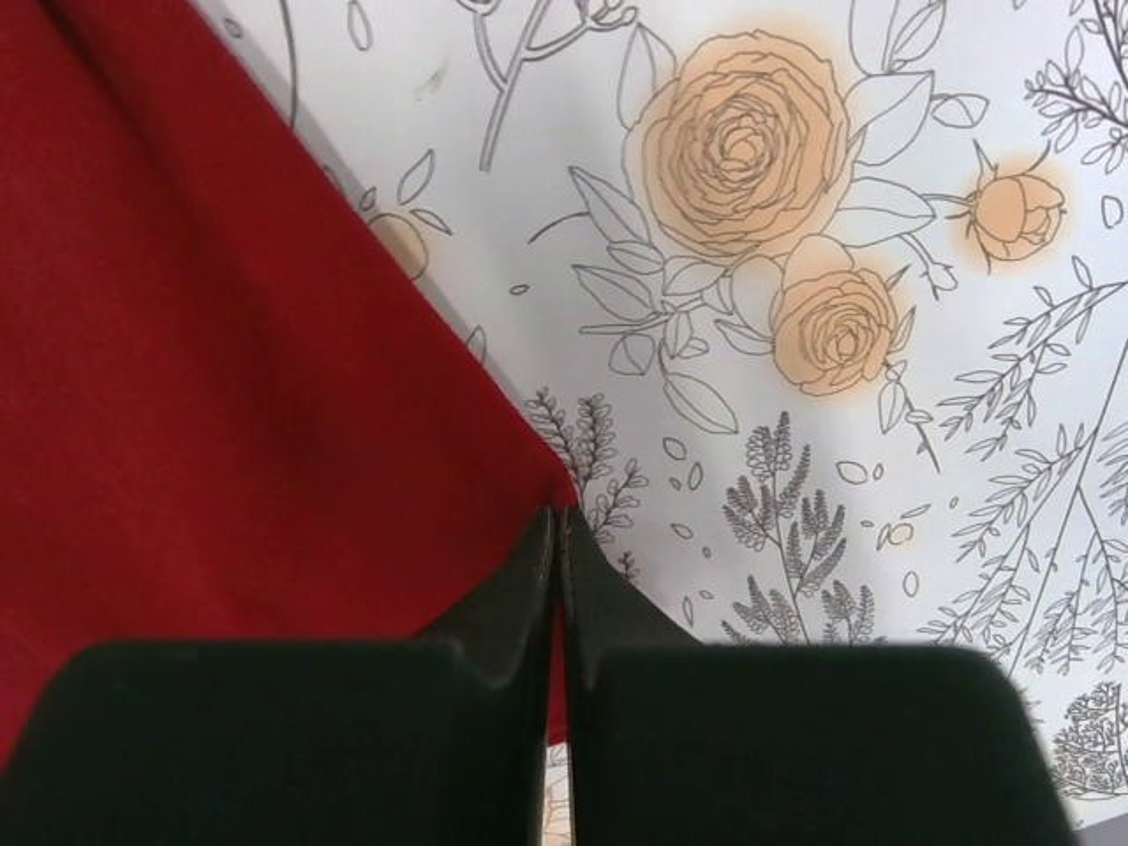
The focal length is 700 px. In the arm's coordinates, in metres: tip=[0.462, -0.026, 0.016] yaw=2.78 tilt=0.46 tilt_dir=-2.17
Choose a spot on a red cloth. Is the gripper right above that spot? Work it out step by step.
Red cloth: pixel (256, 445)
Going straight down, the gripper lands at: (557, 517)
Gap right in the image ≈ -0.059 m
Gap up in the image ≈ 0.020 m
Image right, in the arm's axes = (cos(yaw), sin(yaw)) = (cos(2.78), sin(2.78)) = (-0.935, 0.354)
Image up, in the arm's axes = (-sin(yaw), cos(yaw)) = (-0.354, -0.935)
Move = gap right × image right + gap up × image up = -0.059 × (-0.935, 0.354) + 0.020 × (-0.354, -0.935) = (0.048, -0.040) m
New position = tip + move = (0.462, -0.026) + (0.048, -0.040) = (0.510, -0.066) m
Distance to move = √(0.048² + (-0.040)²) = 0.062 m
Lined up (within 0.02 m)? 0.062 ≥ 0.02, so no
